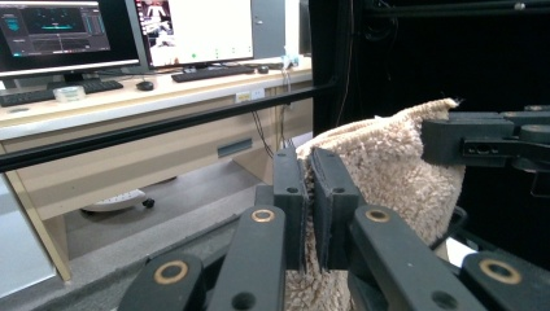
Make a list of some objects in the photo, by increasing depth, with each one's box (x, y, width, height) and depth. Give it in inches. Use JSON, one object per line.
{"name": "wooden desk", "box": [0, 58, 313, 222], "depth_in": 42.8}
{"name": "clear tape roll", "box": [53, 86, 33, 16], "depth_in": 42.9}
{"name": "black computer mouse", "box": [136, 80, 18, 11], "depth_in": 48.8}
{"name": "computer monitor", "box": [0, 0, 139, 80], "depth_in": 49.9}
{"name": "black keyboard", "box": [0, 80, 123, 28], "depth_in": 50.4}
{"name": "computer monitor", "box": [135, 0, 118, 69], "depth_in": 57.3}
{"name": "black keyboard", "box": [171, 66, 83, 17], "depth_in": 61.2}

